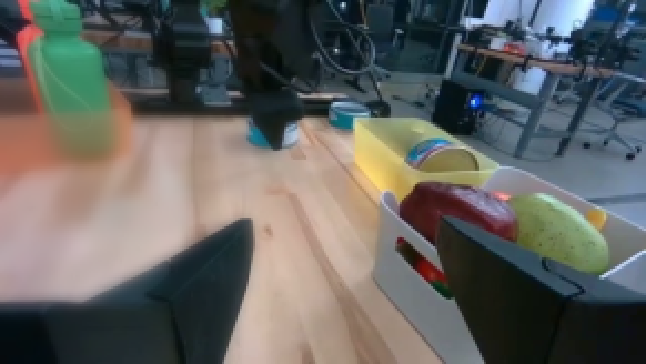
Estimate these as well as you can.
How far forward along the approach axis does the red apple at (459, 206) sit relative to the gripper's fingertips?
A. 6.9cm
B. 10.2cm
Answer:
B
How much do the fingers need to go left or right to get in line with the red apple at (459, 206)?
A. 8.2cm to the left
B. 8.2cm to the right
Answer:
B
